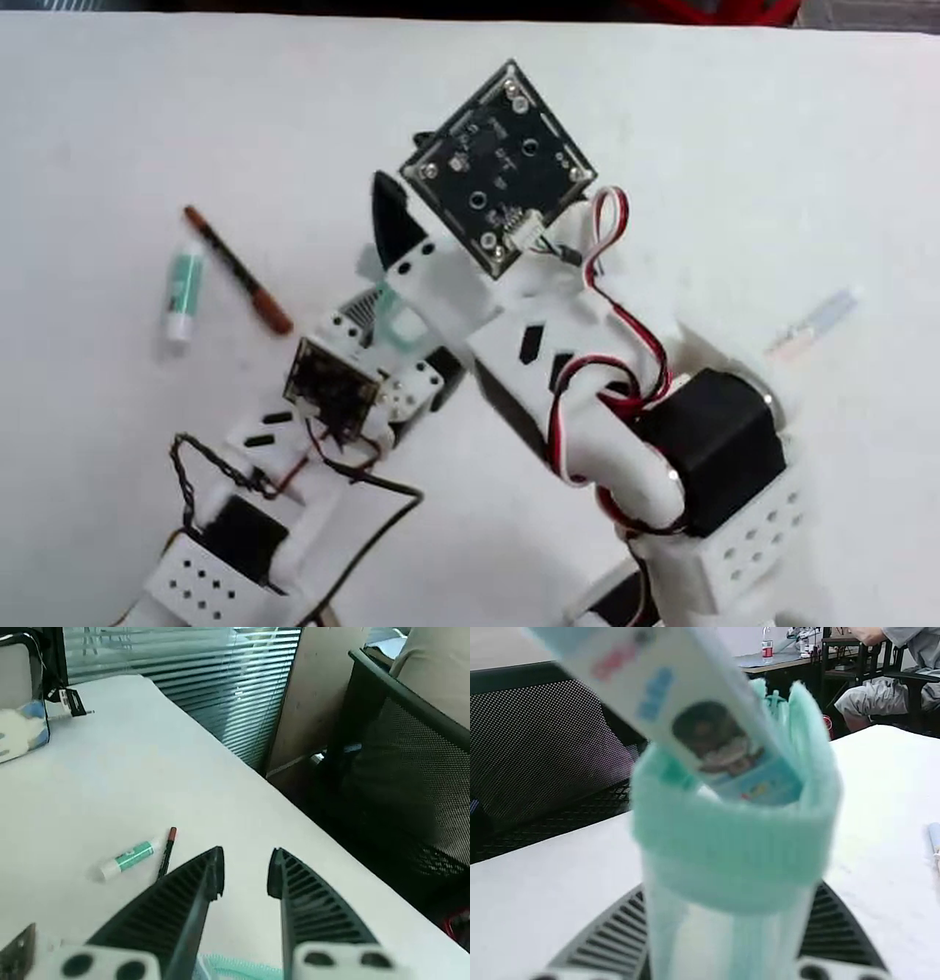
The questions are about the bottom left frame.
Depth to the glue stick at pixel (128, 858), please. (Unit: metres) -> 0.396
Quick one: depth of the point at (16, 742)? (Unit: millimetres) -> 445
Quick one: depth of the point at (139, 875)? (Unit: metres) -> 0.400
